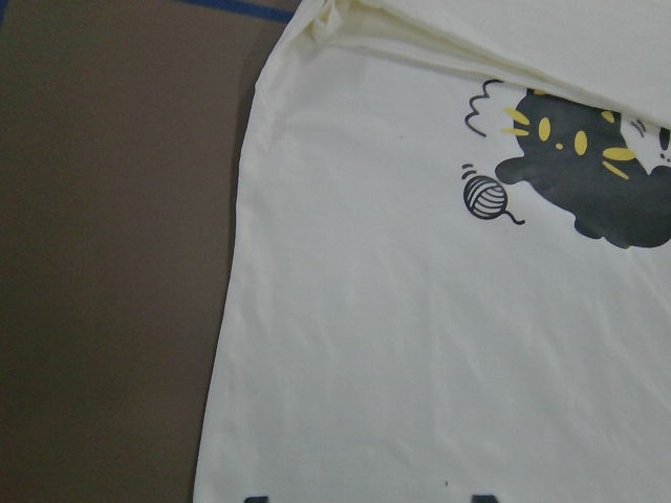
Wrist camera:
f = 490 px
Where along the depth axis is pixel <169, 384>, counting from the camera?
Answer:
0.25 m
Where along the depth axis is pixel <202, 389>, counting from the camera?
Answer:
0.25 m
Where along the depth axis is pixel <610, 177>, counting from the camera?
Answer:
0.35 m
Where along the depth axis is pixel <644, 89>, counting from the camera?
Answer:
0.38 m
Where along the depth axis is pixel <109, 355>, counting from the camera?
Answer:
0.24 m
